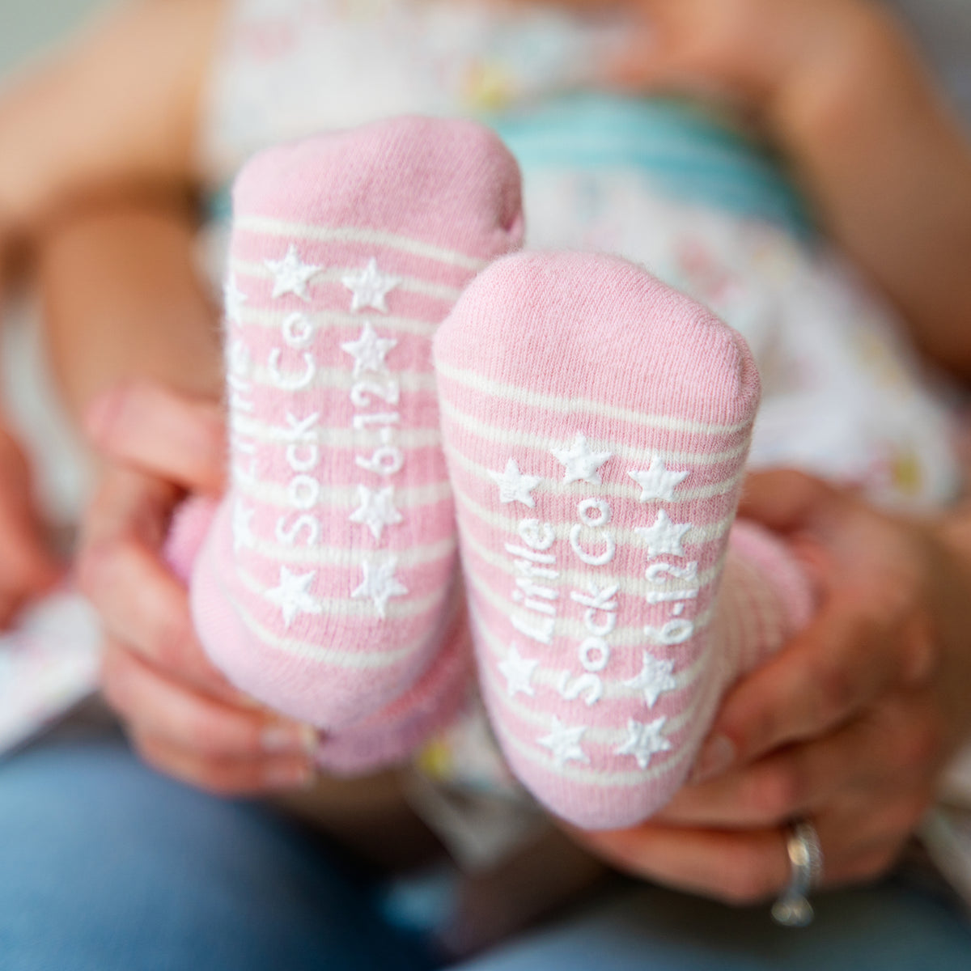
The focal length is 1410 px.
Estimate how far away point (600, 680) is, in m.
0.24
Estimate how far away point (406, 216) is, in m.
0.24
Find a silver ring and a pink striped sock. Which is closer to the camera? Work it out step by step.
Silver ring: at (800, 877), depth ≈ 28.4 cm
Pink striped sock: at (348, 418), depth ≈ 24.4 cm
Depths: 24.4 < 28.4
Closer: pink striped sock
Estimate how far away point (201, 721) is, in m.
0.28
